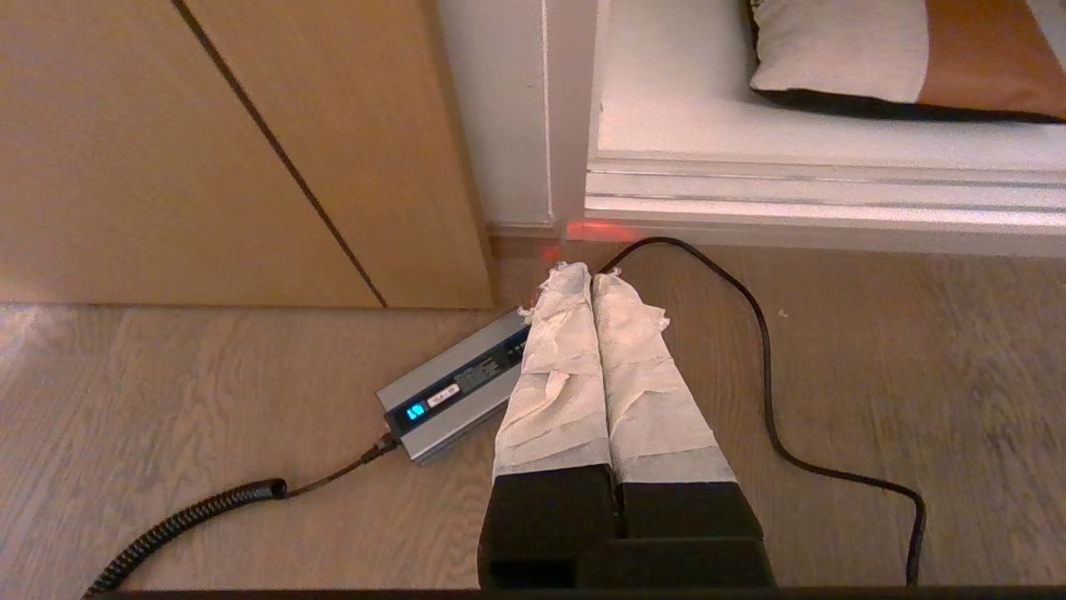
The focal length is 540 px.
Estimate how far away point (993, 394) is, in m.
0.720
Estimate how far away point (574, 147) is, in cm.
66.0
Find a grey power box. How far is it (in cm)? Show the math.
Location: (453, 392)
Edge pixels: (443, 352), (484, 419)
Span in the image = √((484 − 443)² + (419 − 352)²) = 79 px
True span ≈ 10.5 cm
Depth = focal length × true span / span in the image = 540 × 10.5 / 79 = 71.8 cm
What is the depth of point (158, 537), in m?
0.667
